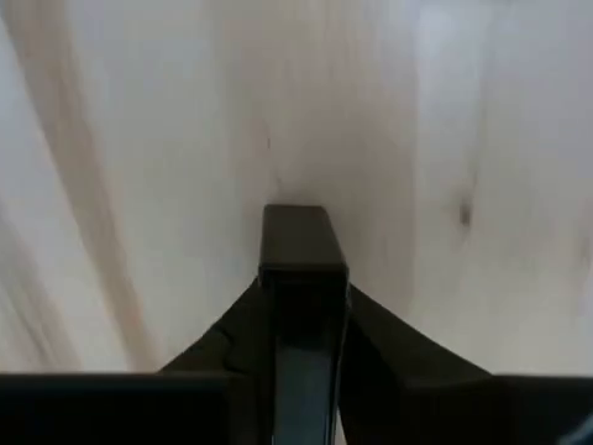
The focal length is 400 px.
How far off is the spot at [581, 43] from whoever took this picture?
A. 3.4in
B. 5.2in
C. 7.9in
A. 3.4in
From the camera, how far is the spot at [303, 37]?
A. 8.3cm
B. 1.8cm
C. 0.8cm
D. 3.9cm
A. 8.3cm
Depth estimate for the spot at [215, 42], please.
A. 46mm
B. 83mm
B. 83mm
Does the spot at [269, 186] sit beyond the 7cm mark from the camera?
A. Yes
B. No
A. Yes
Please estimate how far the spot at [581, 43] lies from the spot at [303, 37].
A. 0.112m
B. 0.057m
B. 0.057m
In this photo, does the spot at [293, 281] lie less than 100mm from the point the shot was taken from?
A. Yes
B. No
A. Yes
